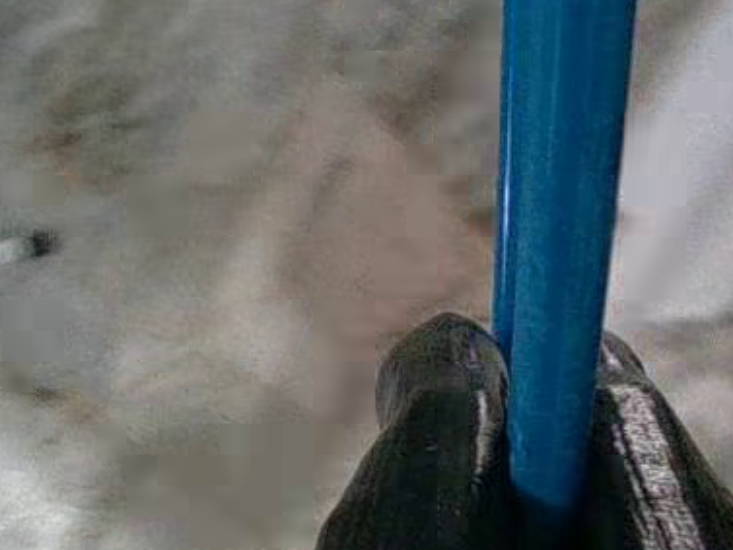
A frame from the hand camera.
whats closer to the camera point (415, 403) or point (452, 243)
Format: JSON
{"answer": "point (415, 403)"}
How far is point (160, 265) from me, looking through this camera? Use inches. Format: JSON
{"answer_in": 34.5}
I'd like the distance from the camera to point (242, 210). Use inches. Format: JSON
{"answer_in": 35.4}
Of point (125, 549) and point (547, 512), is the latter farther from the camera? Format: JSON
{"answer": false}
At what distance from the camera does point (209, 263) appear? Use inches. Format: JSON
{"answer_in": 34.4}
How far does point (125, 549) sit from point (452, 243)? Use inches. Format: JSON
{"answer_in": 17.8}
